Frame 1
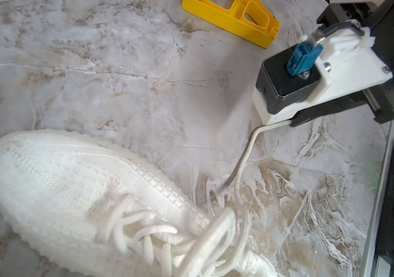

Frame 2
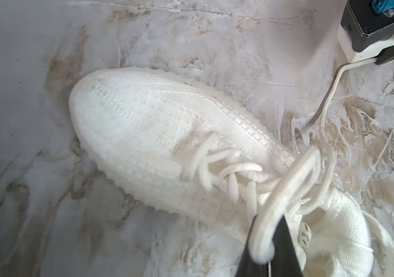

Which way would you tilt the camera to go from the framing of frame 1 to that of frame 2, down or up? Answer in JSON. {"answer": "down"}
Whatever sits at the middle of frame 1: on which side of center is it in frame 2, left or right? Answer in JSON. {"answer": "right"}
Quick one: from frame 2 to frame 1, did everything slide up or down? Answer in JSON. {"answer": "down"}
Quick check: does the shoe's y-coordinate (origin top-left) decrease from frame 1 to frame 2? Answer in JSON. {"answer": "yes"}
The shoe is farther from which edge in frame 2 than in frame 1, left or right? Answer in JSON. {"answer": "left"}
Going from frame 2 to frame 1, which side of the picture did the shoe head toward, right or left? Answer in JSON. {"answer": "left"}
